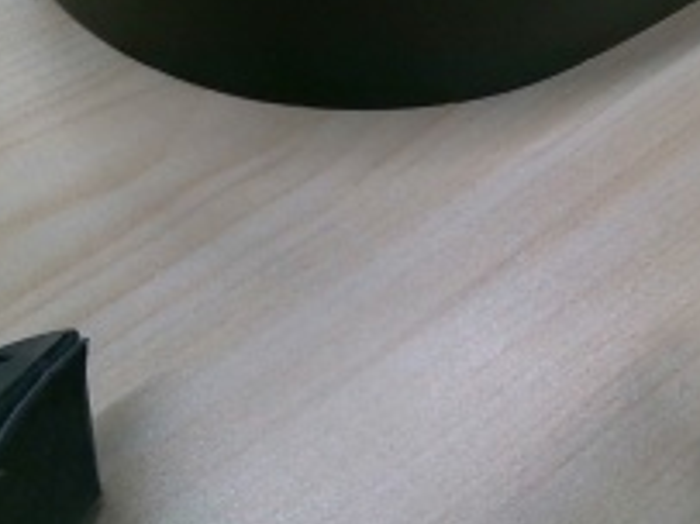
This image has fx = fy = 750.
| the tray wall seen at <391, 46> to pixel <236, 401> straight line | 6.2 centimeters |
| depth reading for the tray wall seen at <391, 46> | 12.4 centimeters |
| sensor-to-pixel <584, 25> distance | 13.4 centimeters |
